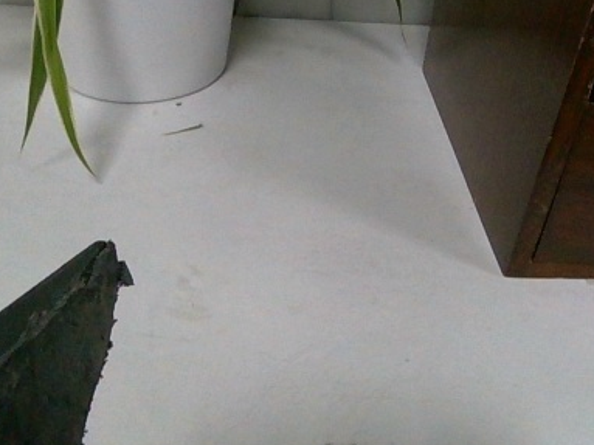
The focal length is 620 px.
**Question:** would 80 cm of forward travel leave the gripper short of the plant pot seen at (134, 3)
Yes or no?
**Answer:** no

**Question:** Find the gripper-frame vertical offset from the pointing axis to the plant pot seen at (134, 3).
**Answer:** 5.6 cm down

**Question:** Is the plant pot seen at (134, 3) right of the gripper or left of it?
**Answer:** left

